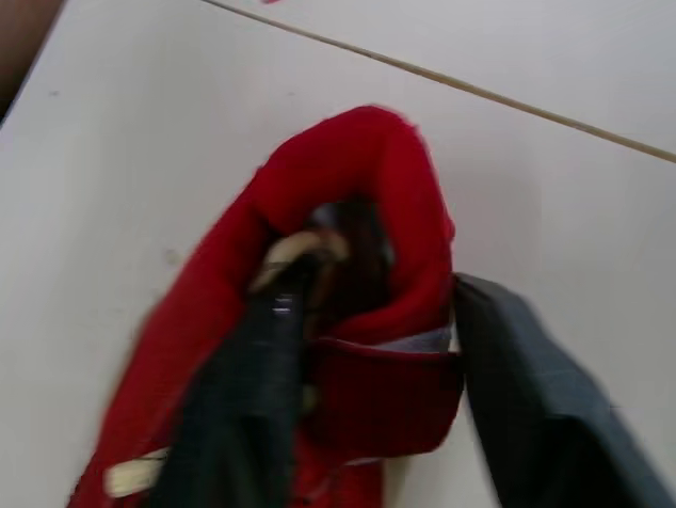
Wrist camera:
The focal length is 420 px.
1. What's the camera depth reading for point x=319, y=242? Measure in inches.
3.7 inches
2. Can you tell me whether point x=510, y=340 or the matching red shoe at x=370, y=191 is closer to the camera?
point x=510, y=340
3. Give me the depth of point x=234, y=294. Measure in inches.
3.6 inches
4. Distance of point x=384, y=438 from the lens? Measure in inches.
3.2 inches
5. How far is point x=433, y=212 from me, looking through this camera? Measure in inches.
3.4 inches
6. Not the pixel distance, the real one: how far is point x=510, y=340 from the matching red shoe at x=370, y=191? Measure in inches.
1.7 inches
